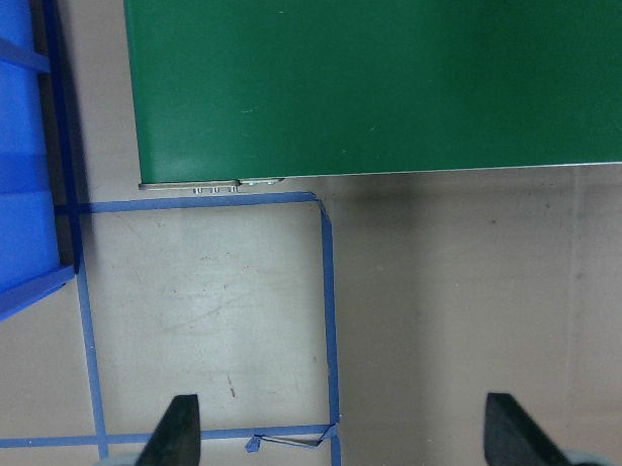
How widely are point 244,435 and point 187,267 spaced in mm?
183

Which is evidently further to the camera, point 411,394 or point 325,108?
point 411,394

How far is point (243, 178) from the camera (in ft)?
1.222

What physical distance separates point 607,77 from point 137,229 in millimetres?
422

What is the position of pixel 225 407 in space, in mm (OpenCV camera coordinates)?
(-87, 178, 476)

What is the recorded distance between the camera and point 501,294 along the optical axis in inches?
18.16

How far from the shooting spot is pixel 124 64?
1.394 ft

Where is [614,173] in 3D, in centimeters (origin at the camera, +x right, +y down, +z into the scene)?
(28.8, -5.7, 44.5)

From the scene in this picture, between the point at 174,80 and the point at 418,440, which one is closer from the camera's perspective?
the point at 174,80

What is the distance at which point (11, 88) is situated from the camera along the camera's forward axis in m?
0.382

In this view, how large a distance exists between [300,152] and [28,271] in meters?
0.251

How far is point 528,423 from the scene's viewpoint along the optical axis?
0.409 ft

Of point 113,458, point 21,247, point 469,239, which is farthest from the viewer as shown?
point 113,458

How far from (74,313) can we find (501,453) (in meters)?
0.434

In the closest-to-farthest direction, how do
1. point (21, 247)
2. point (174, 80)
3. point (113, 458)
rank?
1. point (174, 80)
2. point (21, 247)
3. point (113, 458)

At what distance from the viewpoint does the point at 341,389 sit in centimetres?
47.4

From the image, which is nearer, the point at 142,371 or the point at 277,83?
the point at 277,83

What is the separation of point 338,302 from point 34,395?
1.053 ft

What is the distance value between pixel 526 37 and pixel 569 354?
1.014 feet

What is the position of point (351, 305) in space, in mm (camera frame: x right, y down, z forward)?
(40, 72, 462)

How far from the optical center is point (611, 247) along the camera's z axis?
1.495 ft

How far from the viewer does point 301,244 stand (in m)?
0.452

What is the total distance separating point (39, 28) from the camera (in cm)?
41.9
